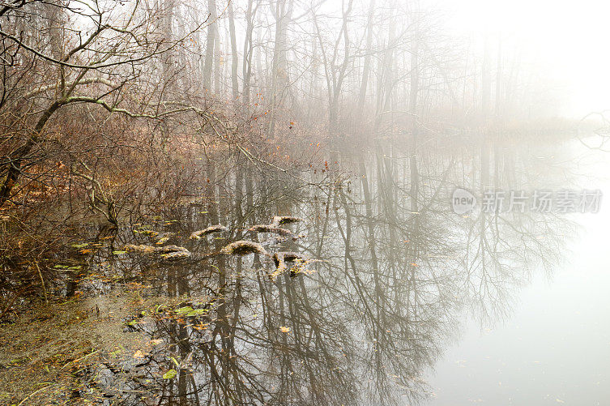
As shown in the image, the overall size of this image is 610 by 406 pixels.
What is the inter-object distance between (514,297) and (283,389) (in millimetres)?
2890

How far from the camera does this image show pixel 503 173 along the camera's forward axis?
12.2m

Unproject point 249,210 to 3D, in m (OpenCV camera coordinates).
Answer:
(-1.12, 0.15, 8.52)

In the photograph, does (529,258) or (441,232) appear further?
(441,232)

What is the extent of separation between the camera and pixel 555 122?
81.1 ft

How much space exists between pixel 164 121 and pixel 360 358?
5.51m

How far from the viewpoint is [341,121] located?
68.1 ft

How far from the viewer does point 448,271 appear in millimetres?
5249

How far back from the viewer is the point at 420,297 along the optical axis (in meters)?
4.50

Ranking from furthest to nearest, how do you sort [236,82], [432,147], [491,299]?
[432,147]
[236,82]
[491,299]

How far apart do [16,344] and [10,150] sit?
3161 mm

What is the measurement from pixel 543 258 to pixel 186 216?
581 centimetres

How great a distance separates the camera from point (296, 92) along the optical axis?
1906cm

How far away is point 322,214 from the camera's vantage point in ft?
27.1

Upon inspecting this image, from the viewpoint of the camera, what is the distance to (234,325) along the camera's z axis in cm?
373

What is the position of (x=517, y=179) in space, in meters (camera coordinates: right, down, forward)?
(5.65, -0.63, 11.30)

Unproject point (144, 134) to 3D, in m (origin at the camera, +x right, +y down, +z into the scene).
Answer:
(-3.11, -1.32, 8.28)

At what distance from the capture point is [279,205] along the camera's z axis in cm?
903

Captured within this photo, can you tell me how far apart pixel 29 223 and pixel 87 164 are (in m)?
1.62

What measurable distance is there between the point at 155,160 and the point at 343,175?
6.29 meters

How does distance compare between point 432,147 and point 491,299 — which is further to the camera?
point 432,147

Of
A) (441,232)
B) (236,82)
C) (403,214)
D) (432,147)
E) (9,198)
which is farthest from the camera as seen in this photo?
(432,147)

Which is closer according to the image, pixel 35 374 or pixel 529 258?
pixel 35 374
